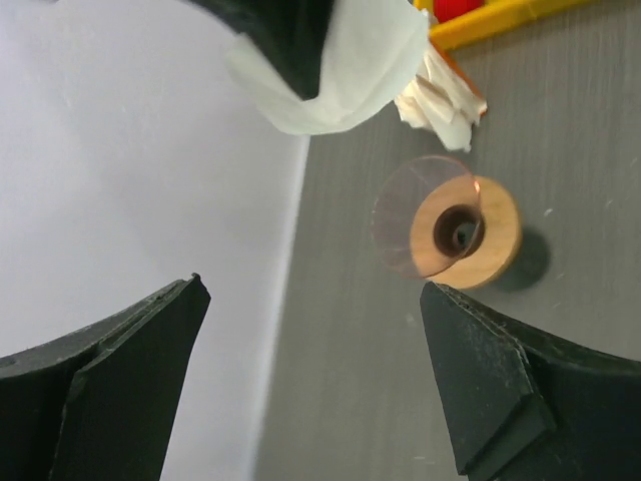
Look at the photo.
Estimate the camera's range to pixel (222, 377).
It's roughly 77.8 cm from the lens.
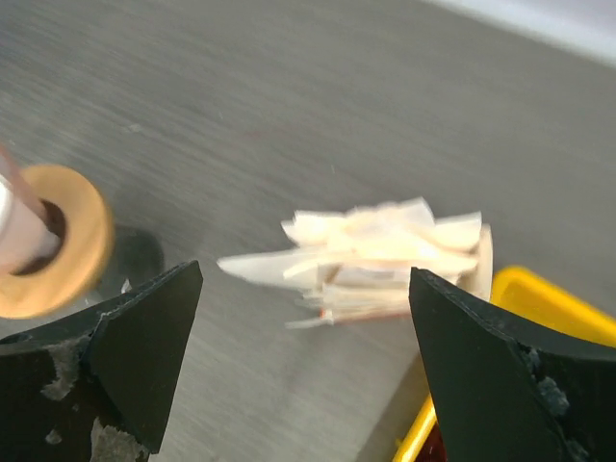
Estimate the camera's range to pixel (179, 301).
It's roughly 13.0 cm from the lens.
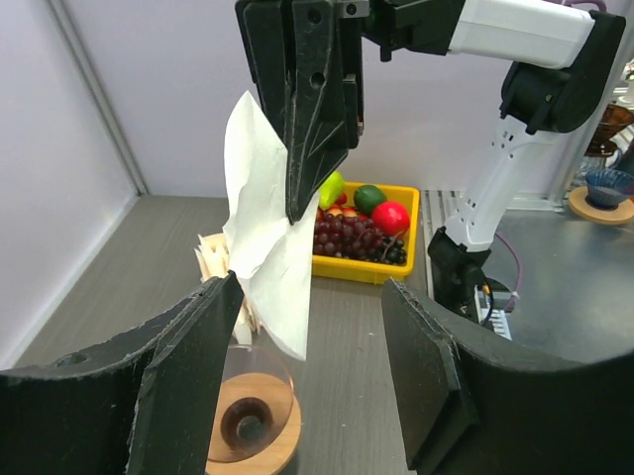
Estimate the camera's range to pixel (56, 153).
It's roughly 77.1 cm from the lens.
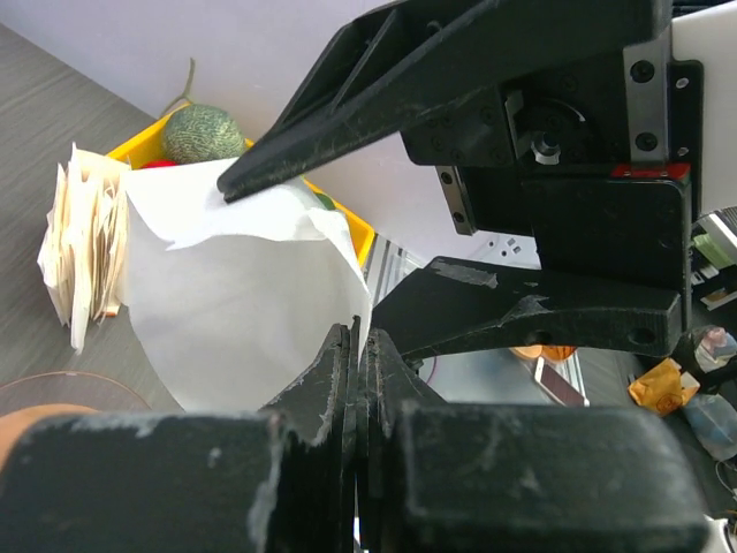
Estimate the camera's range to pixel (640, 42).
It's roughly 9.6 cm from the lens.
